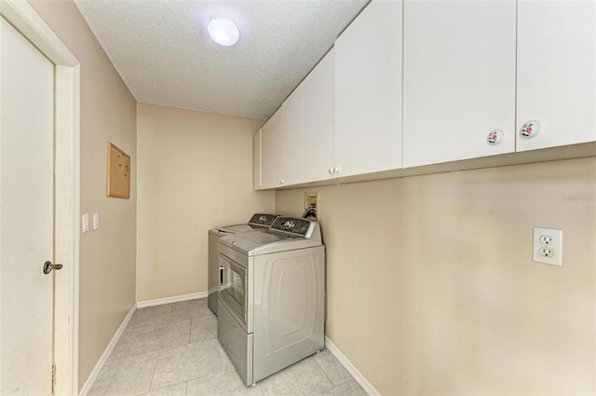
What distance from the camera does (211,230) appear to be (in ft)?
9.59

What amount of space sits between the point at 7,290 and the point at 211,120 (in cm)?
258

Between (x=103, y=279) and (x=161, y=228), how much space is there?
1129 millimetres

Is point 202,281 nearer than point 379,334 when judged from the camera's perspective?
No

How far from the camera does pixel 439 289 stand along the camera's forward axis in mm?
1183

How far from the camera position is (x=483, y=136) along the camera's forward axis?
0.73 m

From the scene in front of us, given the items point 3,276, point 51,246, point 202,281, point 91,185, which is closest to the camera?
point 3,276

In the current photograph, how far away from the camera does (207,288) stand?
314 cm

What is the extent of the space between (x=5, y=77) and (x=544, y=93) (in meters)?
1.94

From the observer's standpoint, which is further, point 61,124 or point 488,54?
point 61,124

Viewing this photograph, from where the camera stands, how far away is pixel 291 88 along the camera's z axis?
248 cm

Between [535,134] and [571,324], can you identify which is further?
[571,324]

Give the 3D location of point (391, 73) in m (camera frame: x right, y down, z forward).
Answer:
(0.42, -0.56, 1.06)

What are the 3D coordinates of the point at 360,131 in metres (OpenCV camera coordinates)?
(0.33, -0.35, 1.24)

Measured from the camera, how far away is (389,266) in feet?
4.81

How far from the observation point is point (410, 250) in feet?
4.38

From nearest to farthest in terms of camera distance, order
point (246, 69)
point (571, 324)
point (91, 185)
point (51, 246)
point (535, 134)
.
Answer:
point (535, 134) → point (571, 324) → point (51, 246) → point (91, 185) → point (246, 69)

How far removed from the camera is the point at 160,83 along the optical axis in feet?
7.72

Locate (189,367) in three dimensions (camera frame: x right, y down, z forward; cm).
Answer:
(-84, 131, 181)

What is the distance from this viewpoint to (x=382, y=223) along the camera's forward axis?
5.02 ft

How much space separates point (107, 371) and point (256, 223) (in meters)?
1.82

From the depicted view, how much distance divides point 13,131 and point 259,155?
218cm

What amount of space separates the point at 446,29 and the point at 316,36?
1.06 metres
